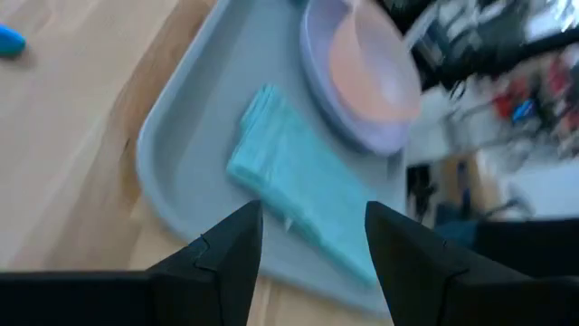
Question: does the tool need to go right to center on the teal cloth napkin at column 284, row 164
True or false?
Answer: False.

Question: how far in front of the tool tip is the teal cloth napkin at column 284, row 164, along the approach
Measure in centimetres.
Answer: About 19.3 cm.

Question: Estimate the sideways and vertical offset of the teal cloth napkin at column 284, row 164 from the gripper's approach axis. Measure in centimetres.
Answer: 1.8 cm to the left and 4.9 cm down.

